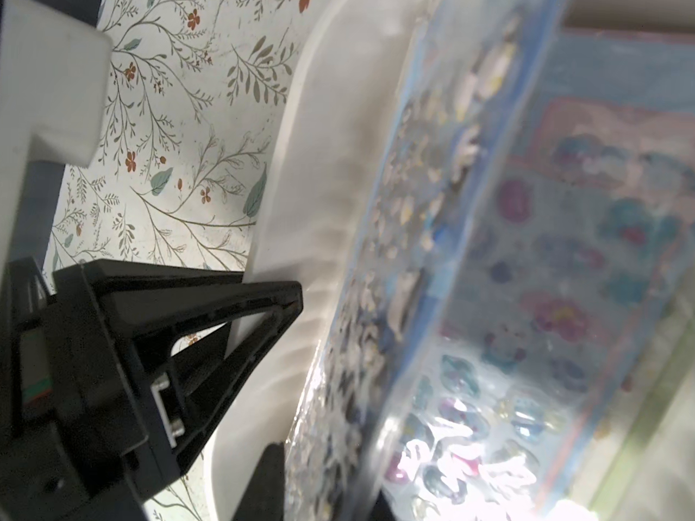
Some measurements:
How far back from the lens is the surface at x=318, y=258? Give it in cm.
around 16.2 cm

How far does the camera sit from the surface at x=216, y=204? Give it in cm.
around 25.8 cm

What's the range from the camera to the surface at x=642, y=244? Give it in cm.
around 10.8 cm

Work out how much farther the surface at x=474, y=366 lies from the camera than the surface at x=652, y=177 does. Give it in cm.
around 2.4 cm

